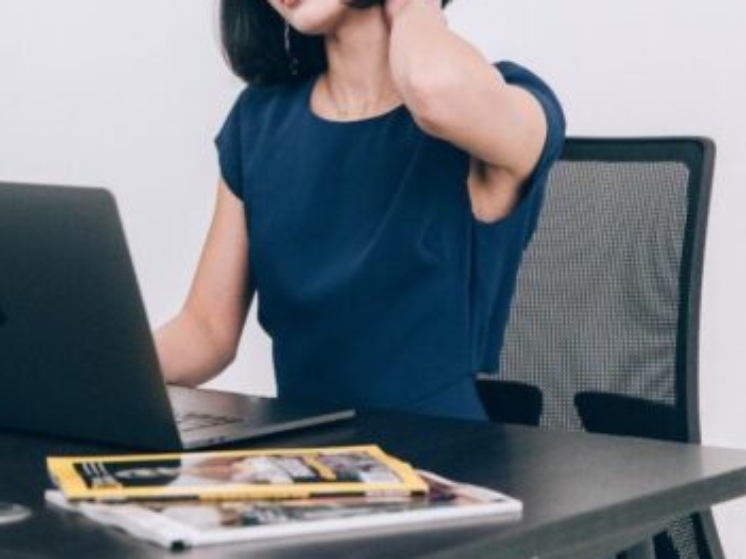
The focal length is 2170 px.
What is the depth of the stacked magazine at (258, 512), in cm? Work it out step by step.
Edge pixels: (55, 506), (489, 488)
Physical size: about 29.7 cm
Size in pixels = sqrt((489 - 55)^2 + (506 - 488)^2) = 434 px
Distance from the camera = focal length * physical size / size in pixels = 2170 * 29.7 / 434 = 148.5 cm
